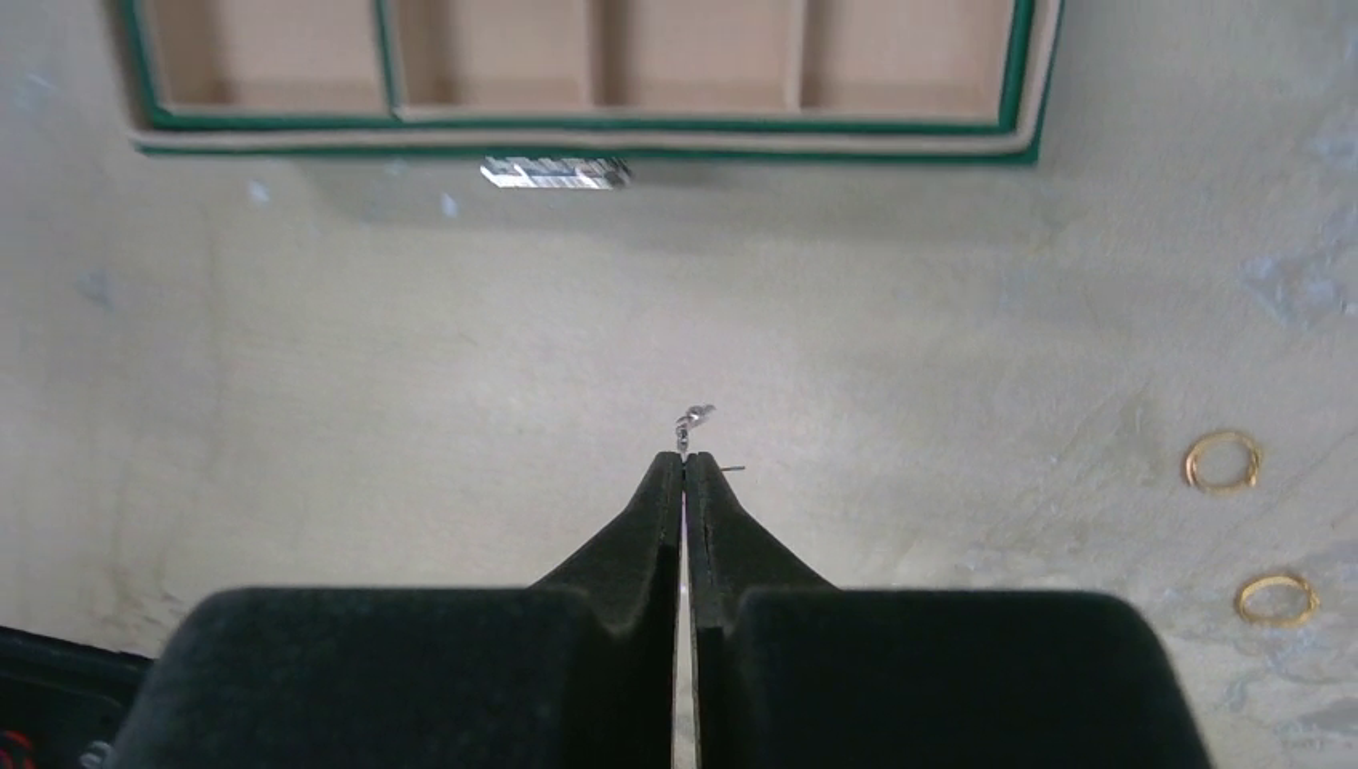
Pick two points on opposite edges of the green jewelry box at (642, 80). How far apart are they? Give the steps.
Physical size ≈ 22.0 cm
Opposite edges: (127, 80), (1046, 80)
Size in pixels = 1046 − 127 = 919 px
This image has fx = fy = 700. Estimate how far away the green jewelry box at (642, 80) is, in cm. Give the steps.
Distance = focal length × physical size / size in pixels = 700 × 22.0 / 919 = 16.8 cm
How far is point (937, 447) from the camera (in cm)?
24.2
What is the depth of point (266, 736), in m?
0.030
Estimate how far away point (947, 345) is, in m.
0.230
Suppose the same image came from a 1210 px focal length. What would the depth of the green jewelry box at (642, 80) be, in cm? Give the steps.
Distance = focal length × physical size / size in pixels = 1210 × 22.0 / 919 = 29.0 cm
